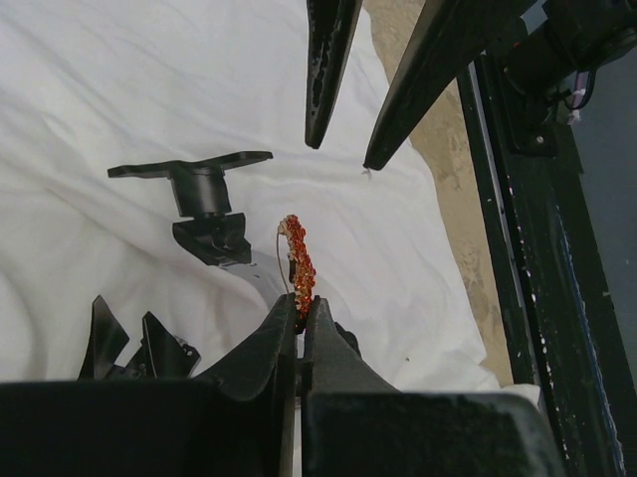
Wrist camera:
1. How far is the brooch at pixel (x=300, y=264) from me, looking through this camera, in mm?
I'd estimate 142 millimetres.
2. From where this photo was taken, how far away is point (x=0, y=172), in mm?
I'd say 234 millimetres.
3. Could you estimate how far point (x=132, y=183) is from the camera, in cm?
I'd estimate 25.8 centimetres.
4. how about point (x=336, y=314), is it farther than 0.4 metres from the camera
No.
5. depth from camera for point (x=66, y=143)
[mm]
It's 247 millimetres away.
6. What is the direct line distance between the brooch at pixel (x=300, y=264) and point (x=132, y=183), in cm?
Estimated: 17.3 centimetres.
